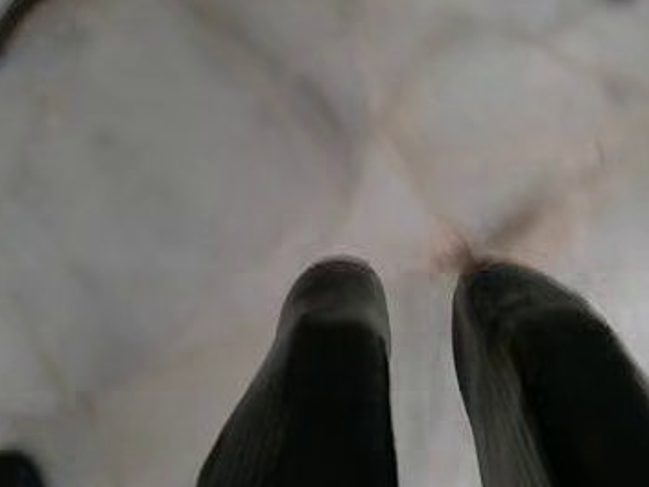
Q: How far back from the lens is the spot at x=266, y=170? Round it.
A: 0.72 m
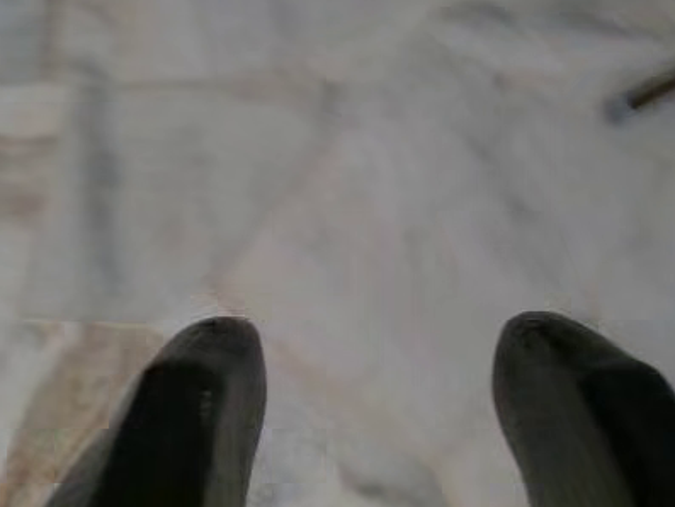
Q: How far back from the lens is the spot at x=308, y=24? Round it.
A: 0.89 m
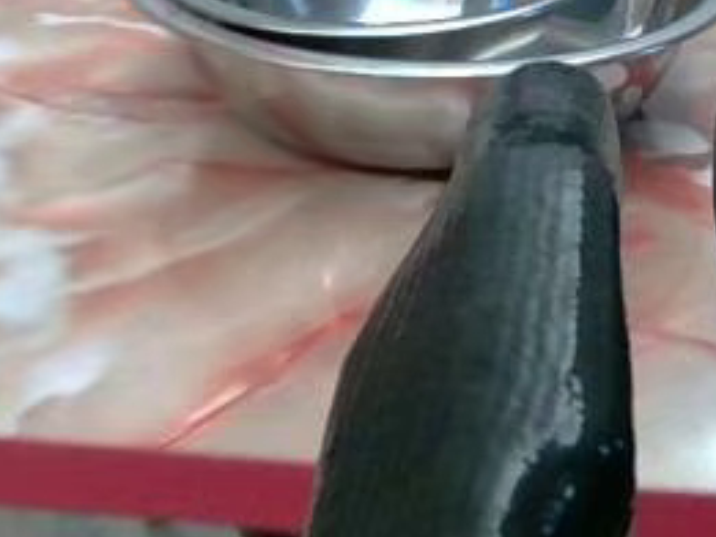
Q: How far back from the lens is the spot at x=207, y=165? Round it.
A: 0.30 m
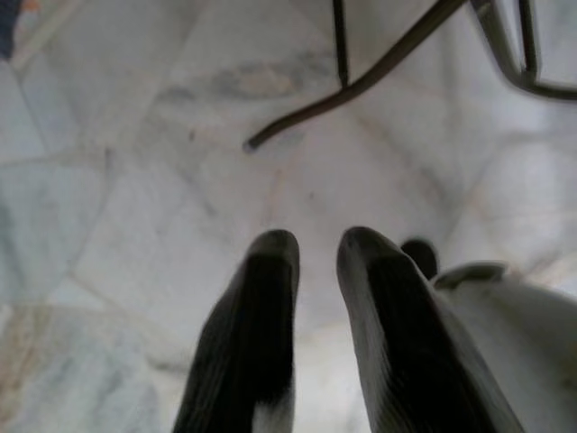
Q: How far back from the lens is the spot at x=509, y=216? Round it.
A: 0.61 m
